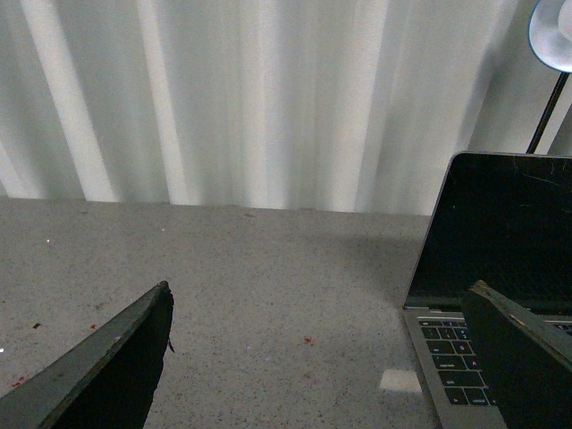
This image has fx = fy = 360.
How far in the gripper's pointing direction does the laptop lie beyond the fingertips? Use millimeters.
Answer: ~232 mm
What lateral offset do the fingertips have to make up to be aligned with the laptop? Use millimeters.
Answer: right 212 mm
